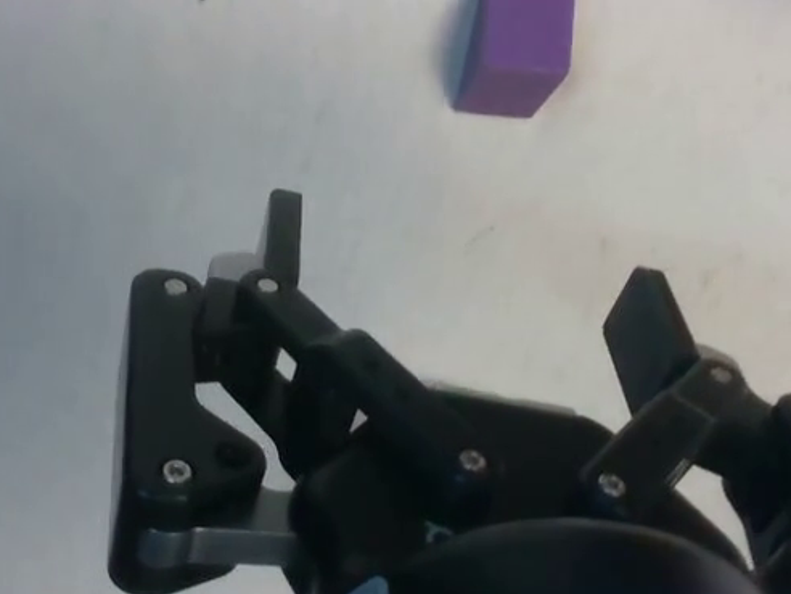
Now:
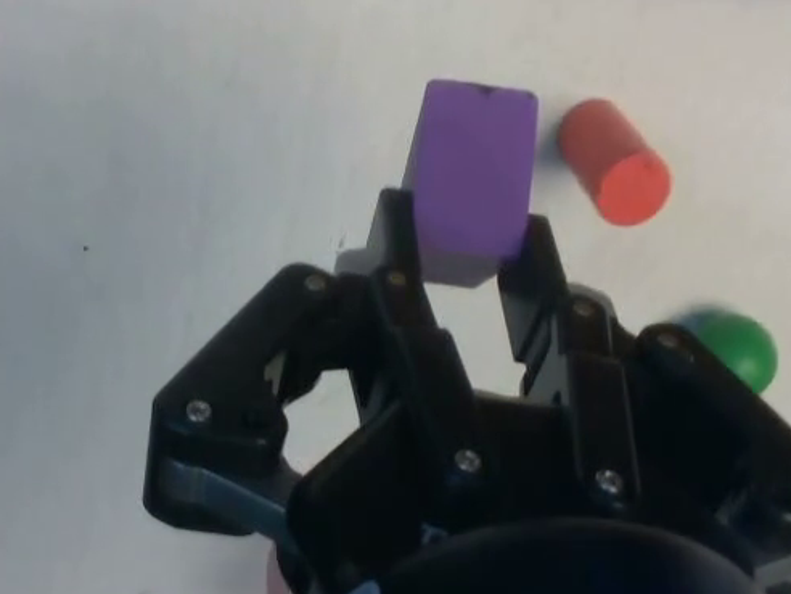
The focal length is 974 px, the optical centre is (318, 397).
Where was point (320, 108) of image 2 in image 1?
out of view
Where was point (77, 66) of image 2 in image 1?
out of view
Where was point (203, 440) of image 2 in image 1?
moved
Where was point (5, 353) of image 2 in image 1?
[62, 132]
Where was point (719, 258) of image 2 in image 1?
out of view
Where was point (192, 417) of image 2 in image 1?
moved
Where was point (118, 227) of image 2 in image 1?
out of view
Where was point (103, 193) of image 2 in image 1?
out of view
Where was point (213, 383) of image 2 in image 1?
moved
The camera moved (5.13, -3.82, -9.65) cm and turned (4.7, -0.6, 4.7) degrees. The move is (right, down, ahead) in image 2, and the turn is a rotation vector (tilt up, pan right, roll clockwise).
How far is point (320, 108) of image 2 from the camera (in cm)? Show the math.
Same point in image 1: out of view, so can't triangulate
Depth: about 40.2 cm
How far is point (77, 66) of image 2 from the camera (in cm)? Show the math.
Same point in image 1: out of view, so can't triangulate
Depth: about 38.8 cm
